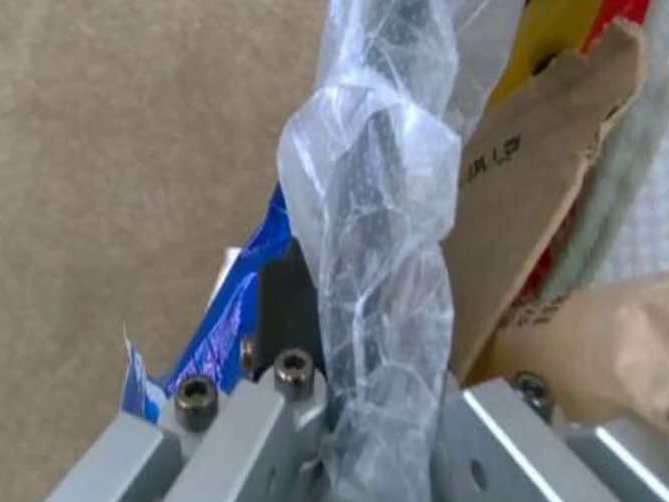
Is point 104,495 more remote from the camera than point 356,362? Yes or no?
No.
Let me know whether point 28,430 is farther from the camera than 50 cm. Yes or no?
No.
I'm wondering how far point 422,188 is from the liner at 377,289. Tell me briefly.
About 1.8 cm apart.
